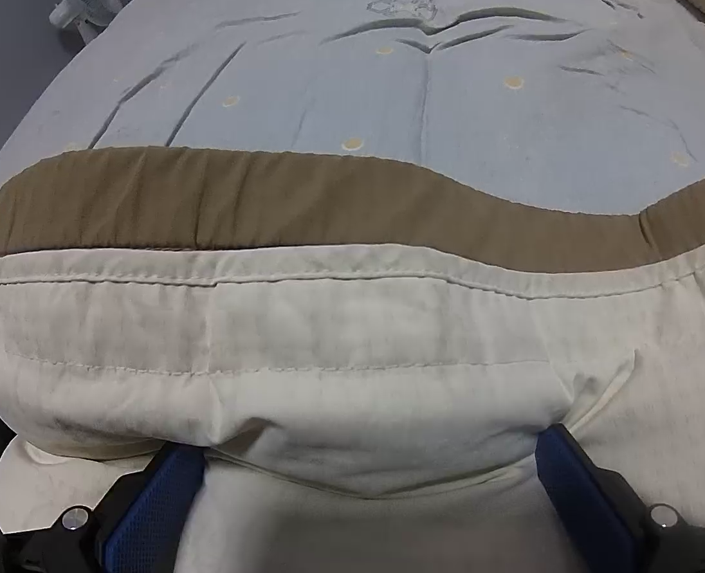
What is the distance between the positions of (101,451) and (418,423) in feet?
0.311

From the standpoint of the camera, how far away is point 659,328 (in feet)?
0.343

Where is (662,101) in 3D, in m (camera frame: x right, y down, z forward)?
(0.221, -0.144, 0.198)

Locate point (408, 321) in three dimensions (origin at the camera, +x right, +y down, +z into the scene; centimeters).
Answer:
(1.4, 0.8, 9.6)

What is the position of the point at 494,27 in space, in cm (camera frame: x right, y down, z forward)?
(11.0, -21.4, 25.6)

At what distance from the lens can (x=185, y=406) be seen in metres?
0.088

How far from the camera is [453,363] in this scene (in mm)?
95

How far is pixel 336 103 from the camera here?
0.233m

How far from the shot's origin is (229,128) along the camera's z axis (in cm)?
24.2

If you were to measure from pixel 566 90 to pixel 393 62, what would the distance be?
0.119m

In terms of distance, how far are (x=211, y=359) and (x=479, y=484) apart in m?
0.082

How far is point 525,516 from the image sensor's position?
9.2cm

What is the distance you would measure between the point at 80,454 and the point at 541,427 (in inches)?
5.61

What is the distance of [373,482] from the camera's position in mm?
97

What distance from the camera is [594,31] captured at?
244 mm

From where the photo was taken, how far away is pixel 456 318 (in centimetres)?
10.0

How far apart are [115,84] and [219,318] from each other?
41.7 centimetres

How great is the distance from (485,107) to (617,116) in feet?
0.289
